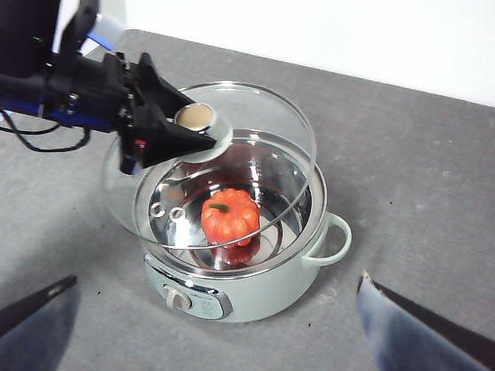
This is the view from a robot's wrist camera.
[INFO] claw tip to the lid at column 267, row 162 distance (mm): 422
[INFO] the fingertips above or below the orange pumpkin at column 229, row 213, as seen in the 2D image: below
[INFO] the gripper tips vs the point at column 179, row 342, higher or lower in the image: higher
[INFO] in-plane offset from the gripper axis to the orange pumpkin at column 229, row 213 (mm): 13 to the right, 115 down
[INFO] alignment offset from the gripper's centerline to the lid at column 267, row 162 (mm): 65 to the right, 63 down
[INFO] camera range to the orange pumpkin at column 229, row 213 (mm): 507
